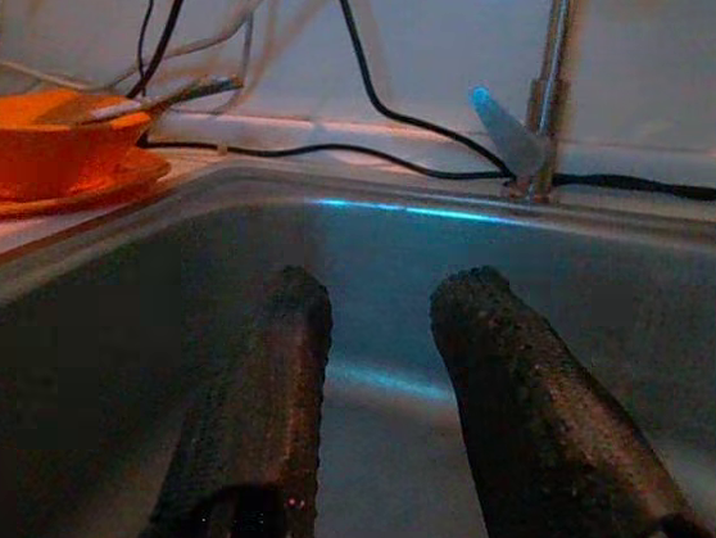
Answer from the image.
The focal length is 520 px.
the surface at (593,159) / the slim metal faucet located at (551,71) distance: 3.6 inches
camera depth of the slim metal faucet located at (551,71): 14.8 inches
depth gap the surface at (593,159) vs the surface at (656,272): 2.9 inches
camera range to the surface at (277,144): 20.0 inches
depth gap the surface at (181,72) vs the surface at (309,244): 3.3 inches
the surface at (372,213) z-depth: 16.0 inches
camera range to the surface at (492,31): 15.8 inches
